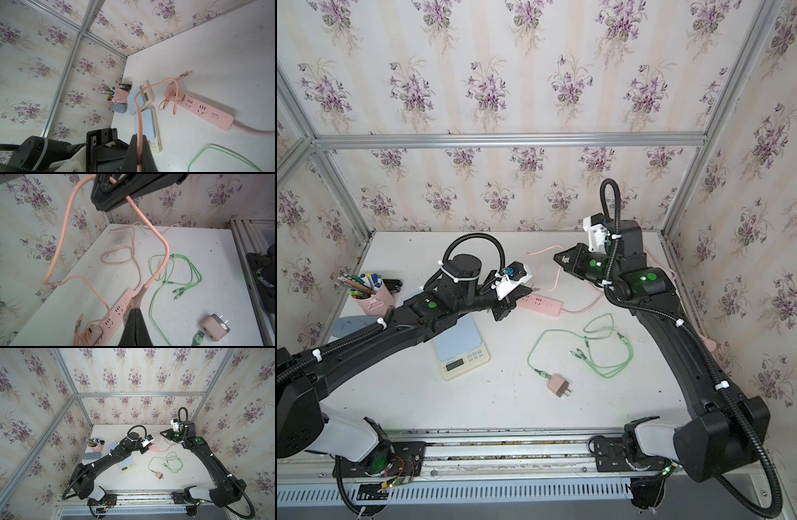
Query: Give the along-axis distance from the fingertip plane to the pink power strip at column 117, row 311. Write numbers in words.
Result: fourteen centimetres
Query: Am I to the right of the pink power strip at column 117, row 311, meaning I should slide left?
Result: yes
